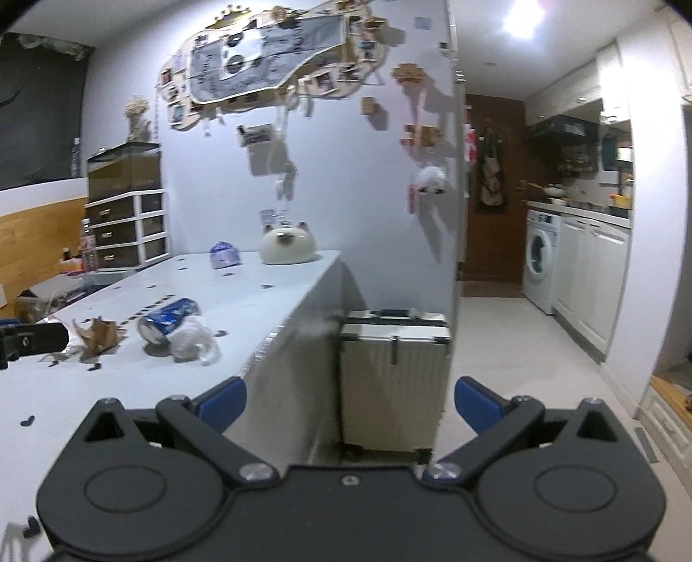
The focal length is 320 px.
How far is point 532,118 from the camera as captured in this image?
2.40 metres

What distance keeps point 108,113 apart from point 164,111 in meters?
0.41

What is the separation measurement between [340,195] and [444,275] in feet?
1.48

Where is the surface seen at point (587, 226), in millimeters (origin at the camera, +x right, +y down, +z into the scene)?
(1540, -486, 1670)

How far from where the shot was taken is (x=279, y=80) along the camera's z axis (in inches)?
36.03

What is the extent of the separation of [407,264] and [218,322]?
0.72 m

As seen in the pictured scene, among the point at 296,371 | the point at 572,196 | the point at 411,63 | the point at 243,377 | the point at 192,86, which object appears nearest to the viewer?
the point at 243,377

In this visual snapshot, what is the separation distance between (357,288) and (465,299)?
6.336ft

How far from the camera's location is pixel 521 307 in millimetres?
2566

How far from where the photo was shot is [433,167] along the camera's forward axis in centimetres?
93.6

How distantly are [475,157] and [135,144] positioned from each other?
111.52 inches

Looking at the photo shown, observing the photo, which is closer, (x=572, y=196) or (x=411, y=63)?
(x=411, y=63)

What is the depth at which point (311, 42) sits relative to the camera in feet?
2.82

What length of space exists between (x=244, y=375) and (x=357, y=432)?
809 mm

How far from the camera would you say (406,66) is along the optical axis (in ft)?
2.73

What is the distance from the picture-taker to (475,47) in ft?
5.22

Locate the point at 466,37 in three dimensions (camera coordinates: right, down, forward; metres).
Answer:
(0.740, -1.709, 1.471)

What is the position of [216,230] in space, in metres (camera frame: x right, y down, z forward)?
(-0.531, -0.272, 1.160)

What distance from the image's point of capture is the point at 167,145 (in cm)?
106.3

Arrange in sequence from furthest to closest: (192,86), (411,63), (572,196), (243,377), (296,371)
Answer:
(572,196) → (192,86) → (411,63) → (296,371) → (243,377)

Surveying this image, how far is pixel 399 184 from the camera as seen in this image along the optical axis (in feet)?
3.32

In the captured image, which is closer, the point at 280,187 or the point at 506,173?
the point at 280,187

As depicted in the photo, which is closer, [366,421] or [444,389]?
[444,389]
